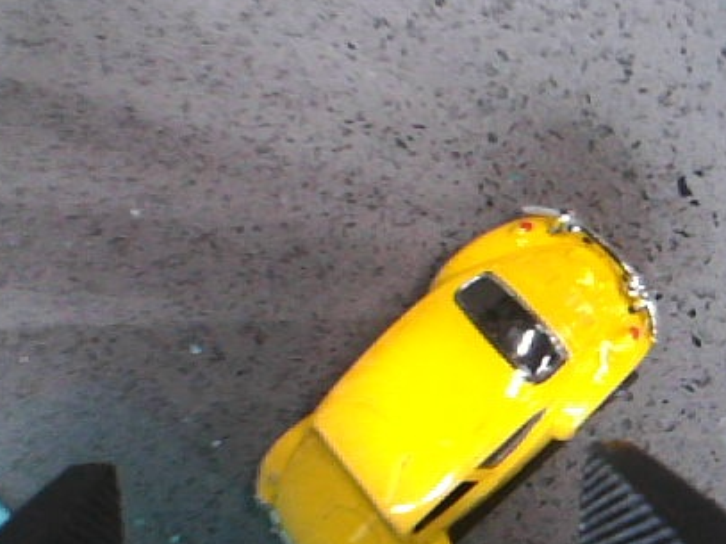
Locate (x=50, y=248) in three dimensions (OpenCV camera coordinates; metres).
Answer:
(-0.110, -0.008, 0.311)

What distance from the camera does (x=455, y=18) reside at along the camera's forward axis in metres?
0.236

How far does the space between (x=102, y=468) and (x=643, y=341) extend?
0.119 m

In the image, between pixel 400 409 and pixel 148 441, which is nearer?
pixel 400 409

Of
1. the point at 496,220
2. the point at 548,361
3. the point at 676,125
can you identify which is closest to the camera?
the point at 548,361

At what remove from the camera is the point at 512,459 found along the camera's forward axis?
0.609ft

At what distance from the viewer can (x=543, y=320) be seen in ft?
0.594

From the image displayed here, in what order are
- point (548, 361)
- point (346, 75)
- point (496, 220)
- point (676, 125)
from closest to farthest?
point (548, 361) < point (676, 125) < point (496, 220) < point (346, 75)

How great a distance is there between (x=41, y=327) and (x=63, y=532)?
0.237 meters

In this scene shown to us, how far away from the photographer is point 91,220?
0.990 ft

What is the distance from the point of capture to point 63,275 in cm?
30.9

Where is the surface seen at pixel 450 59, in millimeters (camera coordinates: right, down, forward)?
(24, -57, 237)

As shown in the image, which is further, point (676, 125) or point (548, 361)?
point (676, 125)

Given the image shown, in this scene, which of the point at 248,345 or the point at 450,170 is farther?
the point at 248,345

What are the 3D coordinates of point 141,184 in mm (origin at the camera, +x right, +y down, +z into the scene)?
(-73, -29, 291)

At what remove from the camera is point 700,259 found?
0.206 meters

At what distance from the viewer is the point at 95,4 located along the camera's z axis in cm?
30.0

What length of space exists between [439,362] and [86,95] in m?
0.179

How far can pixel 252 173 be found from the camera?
0.882ft

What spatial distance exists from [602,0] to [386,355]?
103 millimetres

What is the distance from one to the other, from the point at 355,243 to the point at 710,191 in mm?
96

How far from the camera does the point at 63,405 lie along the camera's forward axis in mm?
308

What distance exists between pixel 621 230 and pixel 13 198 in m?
0.218
